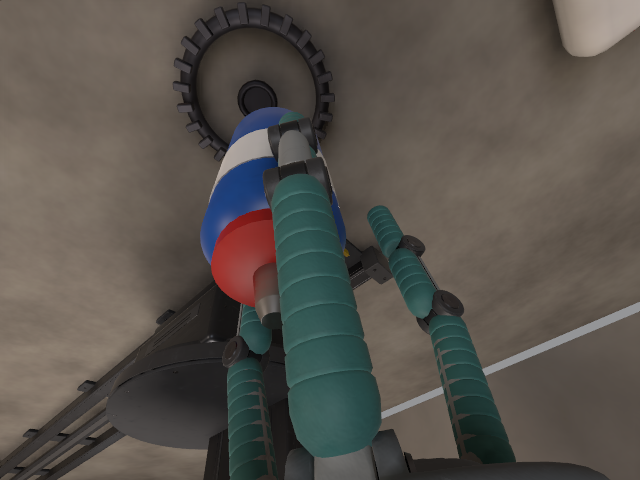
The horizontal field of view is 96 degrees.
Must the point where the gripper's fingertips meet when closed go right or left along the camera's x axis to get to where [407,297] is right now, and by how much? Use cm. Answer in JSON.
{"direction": "right", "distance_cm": 4.5}

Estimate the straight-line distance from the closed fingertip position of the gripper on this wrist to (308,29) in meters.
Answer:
0.358

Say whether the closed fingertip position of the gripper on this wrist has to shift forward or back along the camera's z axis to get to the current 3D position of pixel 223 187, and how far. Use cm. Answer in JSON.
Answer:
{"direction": "back", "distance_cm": 5.0}

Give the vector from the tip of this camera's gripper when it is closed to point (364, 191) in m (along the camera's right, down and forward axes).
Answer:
(0.093, -0.080, 0.409)

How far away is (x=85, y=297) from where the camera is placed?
680 mm

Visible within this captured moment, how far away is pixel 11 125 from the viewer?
0.436 meters

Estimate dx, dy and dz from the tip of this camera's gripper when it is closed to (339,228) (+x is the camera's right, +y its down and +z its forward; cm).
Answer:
(1.2, 1.3, -4.3)

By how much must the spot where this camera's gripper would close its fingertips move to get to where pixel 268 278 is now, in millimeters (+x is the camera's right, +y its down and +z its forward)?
(-16, 33, -66)

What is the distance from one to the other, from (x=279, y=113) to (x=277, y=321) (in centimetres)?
14.3

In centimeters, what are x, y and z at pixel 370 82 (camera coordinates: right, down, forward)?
(8.0, -24.9, 45.6)

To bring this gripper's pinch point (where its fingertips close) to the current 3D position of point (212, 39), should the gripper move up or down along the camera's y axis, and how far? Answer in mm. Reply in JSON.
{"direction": "up", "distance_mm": 248}

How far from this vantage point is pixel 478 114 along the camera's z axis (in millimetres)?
510

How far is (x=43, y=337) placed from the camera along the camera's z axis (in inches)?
29.68

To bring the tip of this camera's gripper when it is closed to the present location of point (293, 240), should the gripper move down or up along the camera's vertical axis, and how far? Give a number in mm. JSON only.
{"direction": "down", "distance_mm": 19}

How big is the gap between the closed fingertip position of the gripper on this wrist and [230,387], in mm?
103

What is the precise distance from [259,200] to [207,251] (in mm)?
37

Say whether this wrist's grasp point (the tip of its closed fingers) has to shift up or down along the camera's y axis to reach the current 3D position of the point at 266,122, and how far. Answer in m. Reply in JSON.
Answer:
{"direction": "up", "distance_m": 0.053}

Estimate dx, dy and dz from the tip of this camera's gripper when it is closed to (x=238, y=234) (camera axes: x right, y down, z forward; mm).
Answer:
(-27, 17, -66)

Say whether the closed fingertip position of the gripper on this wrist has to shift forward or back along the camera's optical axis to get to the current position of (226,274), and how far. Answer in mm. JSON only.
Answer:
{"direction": "back", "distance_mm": 57}
